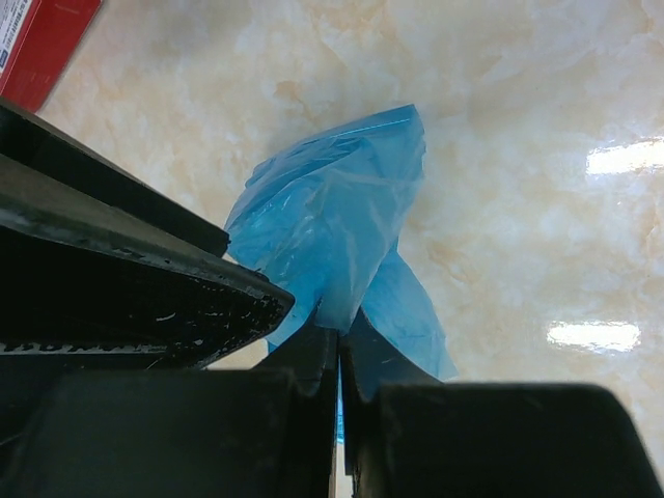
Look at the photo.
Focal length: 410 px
Going straight from the red box at (36, 47) to point (626, 462) covers 49.2 cm.
Going straight from point (137, 173) to point (575, 366) covers 40.8 cm.
Going straight from point (50, 378) to point (231, 286) covers 4.1 cm.
Going straight from point (638, 114) to point (99, 59) covers 43.3 cm.
Behind point (50, 378), at a greater camera distance, sits point (137, 173), by 32.2 cm.
In camera coordinates, point (638, 114) has a depth of 20.2 cm.
